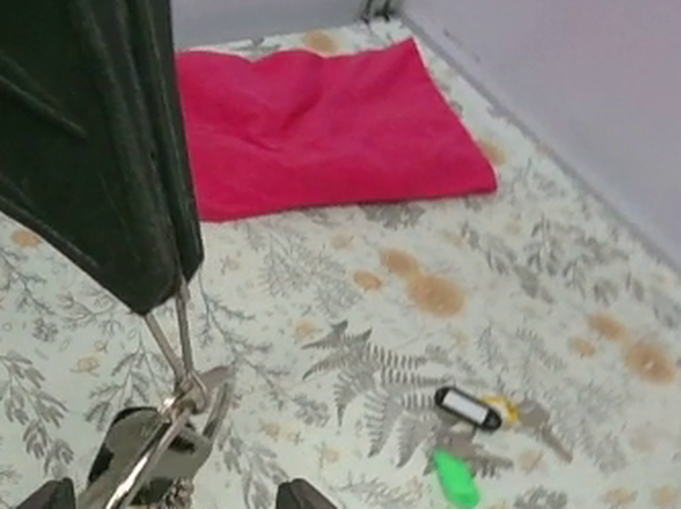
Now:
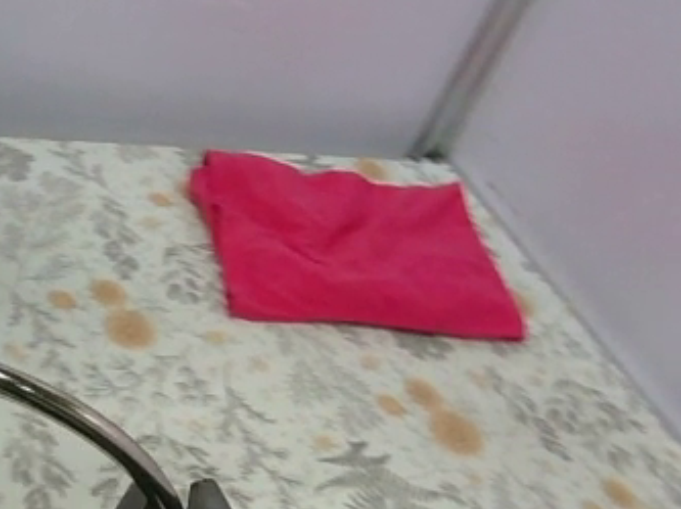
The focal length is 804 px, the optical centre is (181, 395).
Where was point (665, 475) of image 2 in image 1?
[653, 299]
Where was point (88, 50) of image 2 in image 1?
out of view
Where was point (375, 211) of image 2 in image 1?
[328, 85]
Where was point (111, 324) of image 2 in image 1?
hidden
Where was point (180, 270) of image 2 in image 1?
hidden
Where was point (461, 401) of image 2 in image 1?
[438, 263]
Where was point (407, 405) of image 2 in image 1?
[385, 277]
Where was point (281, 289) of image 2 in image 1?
[241, 184]
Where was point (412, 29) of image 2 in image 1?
out of view
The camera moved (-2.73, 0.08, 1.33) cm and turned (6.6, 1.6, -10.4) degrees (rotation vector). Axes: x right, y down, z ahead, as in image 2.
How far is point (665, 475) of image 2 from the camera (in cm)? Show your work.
Match in image 1: (653, 299)
Lens distortion: too large to triangulate
Depth by eye ≈ 66.0 cm
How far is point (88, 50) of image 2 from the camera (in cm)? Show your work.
Match in image 1: out of view, so can't triangulate
Depth by eye ≈ 75.2 cm
